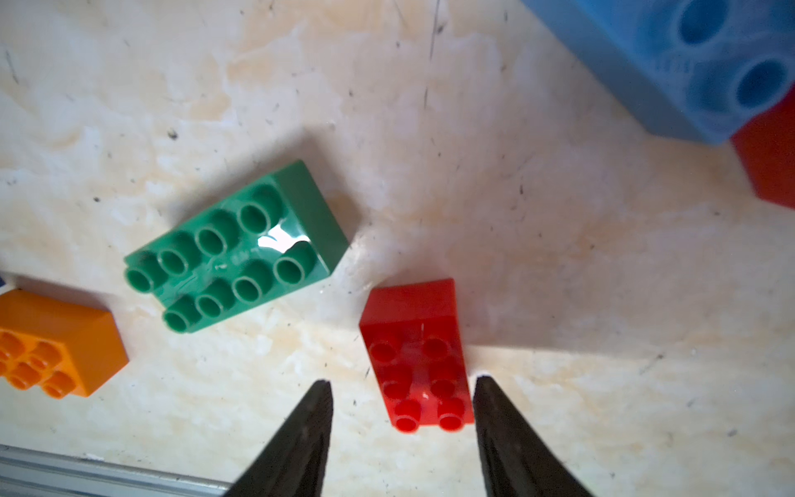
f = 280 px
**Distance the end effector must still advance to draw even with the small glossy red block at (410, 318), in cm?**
about 0.5 cm

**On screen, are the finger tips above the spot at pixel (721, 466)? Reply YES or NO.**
YES

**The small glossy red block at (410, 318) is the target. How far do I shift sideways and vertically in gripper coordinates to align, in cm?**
right 0.3 cm and up 3.0 cm

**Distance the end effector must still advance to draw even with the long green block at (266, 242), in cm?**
about 1.0 cm

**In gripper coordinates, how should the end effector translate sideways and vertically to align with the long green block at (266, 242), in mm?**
left 39 mm and up 52 mm

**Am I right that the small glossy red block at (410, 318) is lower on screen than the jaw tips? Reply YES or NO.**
NO

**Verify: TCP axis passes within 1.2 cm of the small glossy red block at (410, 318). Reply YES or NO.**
NO

